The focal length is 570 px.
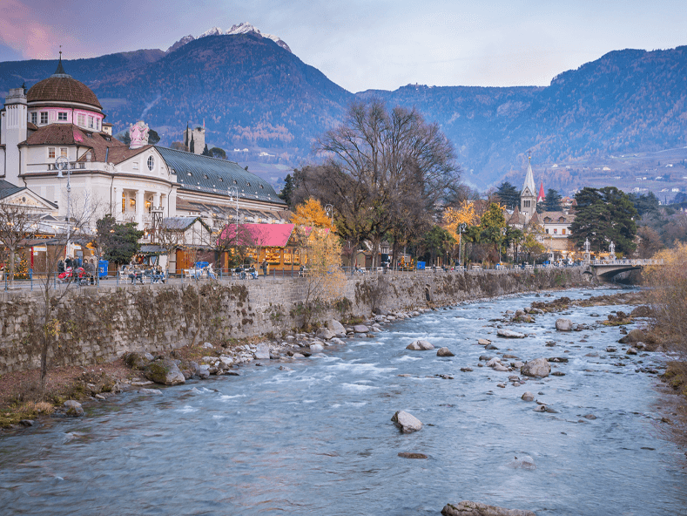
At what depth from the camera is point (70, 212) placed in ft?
157

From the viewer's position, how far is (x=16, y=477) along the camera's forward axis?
14.9 m

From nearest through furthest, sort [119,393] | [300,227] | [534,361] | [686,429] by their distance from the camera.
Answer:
1. [686,429]
2. [119,393]
3. [534,361]
4. [300,227]

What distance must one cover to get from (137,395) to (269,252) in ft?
97.4

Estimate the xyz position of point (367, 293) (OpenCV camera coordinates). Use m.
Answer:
(2.04, 3.10, 50.38)

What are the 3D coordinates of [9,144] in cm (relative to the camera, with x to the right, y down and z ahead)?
(-3620, -1230, 6083)

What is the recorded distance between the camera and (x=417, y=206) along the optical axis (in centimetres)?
5836

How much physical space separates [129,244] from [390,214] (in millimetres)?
26359

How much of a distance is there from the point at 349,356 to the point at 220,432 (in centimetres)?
1435

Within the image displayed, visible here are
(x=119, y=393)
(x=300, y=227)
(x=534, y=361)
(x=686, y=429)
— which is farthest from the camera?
(x=300, y=227)

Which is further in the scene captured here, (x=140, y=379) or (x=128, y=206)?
(x=128, y=206)

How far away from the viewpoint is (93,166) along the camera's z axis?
186 feet

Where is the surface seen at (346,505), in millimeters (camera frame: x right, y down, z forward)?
(58, 6079, 14126)

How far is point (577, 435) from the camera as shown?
1942 centimetres

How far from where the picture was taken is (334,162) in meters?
60.5

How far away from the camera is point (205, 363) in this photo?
93.9 feet

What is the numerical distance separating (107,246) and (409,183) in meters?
32.4

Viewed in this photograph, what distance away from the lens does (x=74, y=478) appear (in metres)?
15.1

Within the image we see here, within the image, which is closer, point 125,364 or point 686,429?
point 686,429

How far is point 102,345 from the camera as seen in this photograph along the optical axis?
25.4 metres

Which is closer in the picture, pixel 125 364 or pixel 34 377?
pixel 34 377

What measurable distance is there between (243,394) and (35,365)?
26.9 feet

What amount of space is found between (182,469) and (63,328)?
1102 cm
